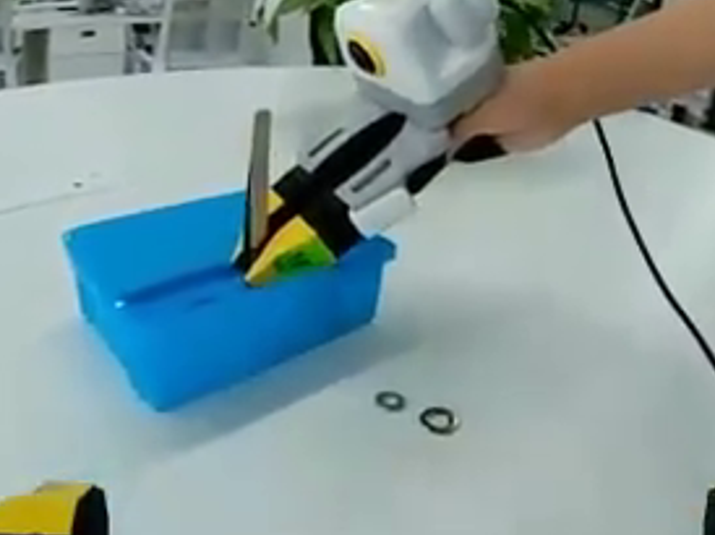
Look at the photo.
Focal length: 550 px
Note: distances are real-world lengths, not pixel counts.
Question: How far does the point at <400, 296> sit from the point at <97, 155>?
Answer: 15.8 inches.

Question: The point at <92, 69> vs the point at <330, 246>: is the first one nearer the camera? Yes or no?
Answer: No.

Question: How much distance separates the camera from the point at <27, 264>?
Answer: 13.7 inches.

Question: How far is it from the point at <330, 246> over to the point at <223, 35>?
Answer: 104.9 inches.

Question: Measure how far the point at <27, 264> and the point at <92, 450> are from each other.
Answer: 7.5 inches.

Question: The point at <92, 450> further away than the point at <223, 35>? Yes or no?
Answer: No.

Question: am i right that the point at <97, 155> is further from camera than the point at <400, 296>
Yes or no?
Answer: Yes.

